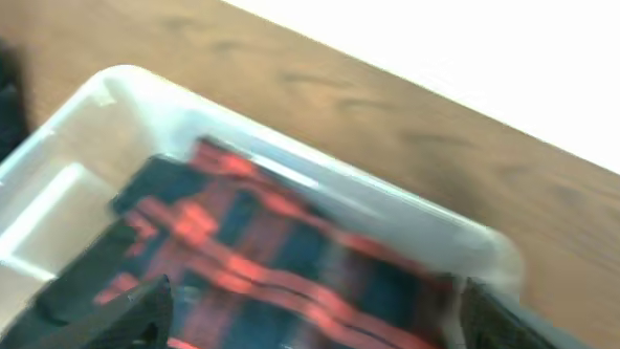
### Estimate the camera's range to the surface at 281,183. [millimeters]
Roughly 321 mm from the viewpoint.

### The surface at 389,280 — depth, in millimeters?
About 284 mm from the camera.

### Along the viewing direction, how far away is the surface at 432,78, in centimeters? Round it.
Maybe 50 cm.

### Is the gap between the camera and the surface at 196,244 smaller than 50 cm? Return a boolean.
true

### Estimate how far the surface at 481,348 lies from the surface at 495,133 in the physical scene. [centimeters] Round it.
About 48 cm.

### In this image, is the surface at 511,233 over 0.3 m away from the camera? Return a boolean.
true

